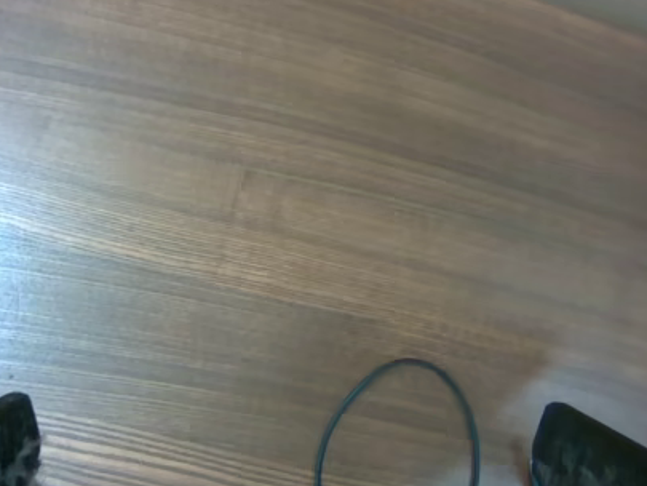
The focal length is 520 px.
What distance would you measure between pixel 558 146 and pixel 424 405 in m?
0.30

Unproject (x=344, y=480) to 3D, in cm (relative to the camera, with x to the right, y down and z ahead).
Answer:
(1.6, 18.5, 40.4)

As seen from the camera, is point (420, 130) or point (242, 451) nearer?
point (242, 451)

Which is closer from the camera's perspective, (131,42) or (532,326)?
(131,42)

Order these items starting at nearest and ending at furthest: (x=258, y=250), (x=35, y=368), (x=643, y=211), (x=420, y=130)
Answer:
(x=35, y=368)
(x=258, y=250)
(x=420, y=130)
(x=643, y=211)

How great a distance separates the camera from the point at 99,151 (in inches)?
16.42

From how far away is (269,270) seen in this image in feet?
1.41

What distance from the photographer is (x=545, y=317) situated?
486mm

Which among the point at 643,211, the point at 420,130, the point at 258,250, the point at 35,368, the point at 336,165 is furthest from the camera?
the point at 643,211

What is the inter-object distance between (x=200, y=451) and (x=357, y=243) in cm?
21.0

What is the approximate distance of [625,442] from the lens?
79mm

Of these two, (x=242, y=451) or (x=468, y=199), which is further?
(x=468, y=199)

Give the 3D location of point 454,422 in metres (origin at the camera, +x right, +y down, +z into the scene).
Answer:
(0.109, 0.150, 0.439)

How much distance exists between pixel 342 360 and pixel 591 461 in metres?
0.35

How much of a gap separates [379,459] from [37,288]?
0.30 metres

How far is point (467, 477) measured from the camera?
43.0cm

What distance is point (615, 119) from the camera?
56.8 cm

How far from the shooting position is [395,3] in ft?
1.74

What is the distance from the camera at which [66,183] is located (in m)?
0.40

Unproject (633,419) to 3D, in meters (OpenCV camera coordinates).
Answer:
(0.281, 0.161, 0.484)

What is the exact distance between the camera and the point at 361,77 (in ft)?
1.64

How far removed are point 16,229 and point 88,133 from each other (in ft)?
0.32

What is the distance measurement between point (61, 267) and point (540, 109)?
48.0 cm
